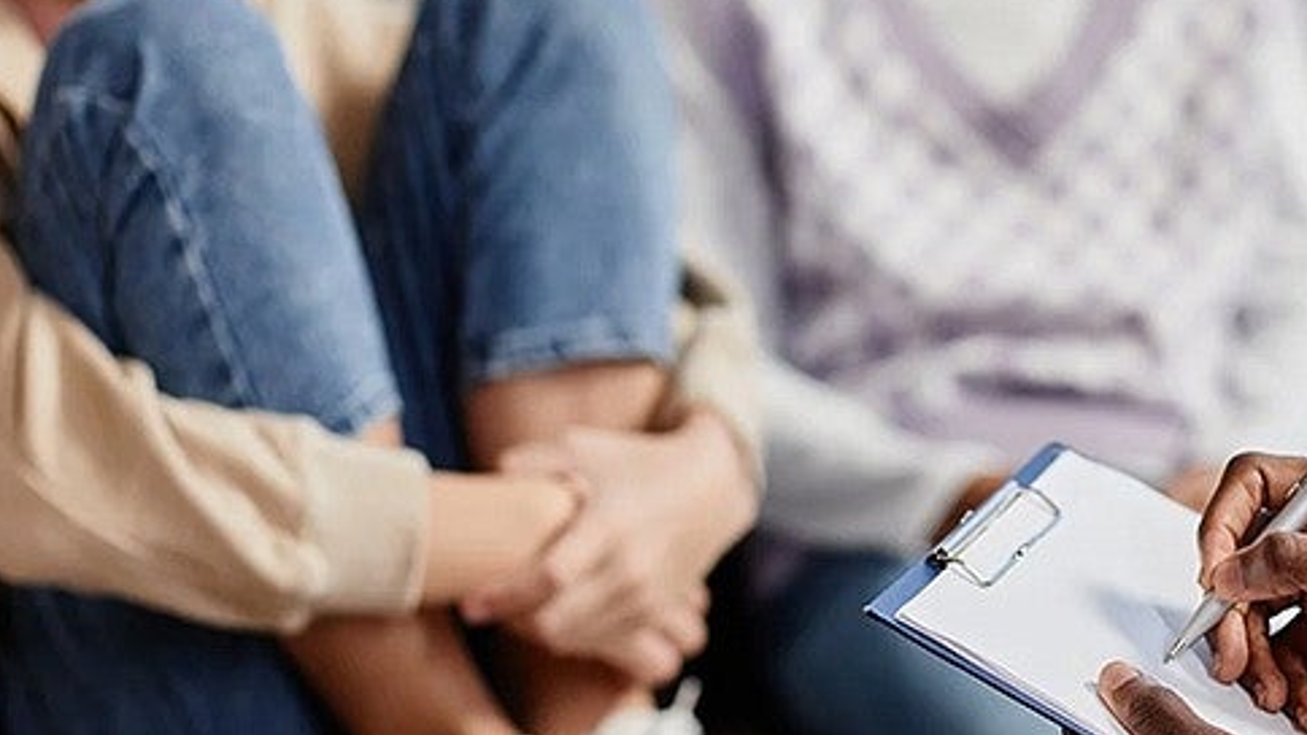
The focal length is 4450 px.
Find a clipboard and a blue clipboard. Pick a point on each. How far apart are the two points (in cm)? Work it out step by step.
Clipboard: at (1140, 590), depth ≈ 161.2 cm
Blue clipboard: at (984, 568), depth ≈ 158.3 cm
Gap in the image plane ≈ 5.8 cm
Depth gap = 161.2 − 158.3 = 2.9 cm
Distance = √(gap in the image plane² + depth gap²) = √(5.8² + 2.9²) = 6.5 cm
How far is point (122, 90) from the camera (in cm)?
178.4
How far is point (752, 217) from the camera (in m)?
2.212
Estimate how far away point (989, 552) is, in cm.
159.1
